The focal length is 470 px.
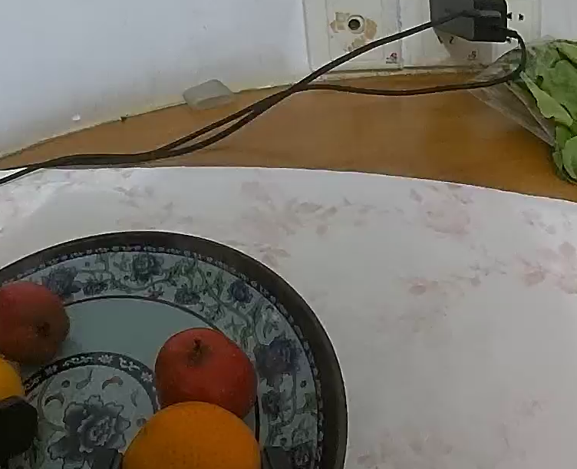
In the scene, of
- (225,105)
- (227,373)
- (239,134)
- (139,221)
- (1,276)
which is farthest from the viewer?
(225,105)

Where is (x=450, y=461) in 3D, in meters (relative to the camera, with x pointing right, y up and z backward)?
(0.054, -0.067, -0.130)

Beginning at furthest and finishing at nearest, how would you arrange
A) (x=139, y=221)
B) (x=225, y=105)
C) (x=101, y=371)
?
(x=225, y=105) > (x=139, y=221) > (x=101, y=371)

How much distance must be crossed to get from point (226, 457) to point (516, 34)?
1.230 ft

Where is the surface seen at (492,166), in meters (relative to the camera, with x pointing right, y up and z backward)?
(0.132, 0.049, -0.284)

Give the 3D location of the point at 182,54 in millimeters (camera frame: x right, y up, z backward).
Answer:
(-79, 152, -365)

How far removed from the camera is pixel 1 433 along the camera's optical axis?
109mm

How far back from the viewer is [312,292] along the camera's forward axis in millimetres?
193

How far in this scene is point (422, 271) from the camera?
201 millimetres

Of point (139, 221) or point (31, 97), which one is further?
point (31, 97)

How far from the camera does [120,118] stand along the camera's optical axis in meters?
0.374

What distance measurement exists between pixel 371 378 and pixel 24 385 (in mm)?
128

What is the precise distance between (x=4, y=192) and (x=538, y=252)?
32.5 centimetres

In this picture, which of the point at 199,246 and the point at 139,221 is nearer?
the point at 199,246

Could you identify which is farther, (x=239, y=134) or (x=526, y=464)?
(x=239, y=134)

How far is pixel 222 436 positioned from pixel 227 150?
0.765 feet

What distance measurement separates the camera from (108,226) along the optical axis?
24.4 cm

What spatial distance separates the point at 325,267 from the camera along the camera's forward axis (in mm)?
206

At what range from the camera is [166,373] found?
126 mm

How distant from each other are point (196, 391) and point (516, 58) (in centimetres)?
33.3

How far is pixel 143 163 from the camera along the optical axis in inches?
11.93

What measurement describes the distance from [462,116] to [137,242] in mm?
264

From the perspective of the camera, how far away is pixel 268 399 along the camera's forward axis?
14.3 cm
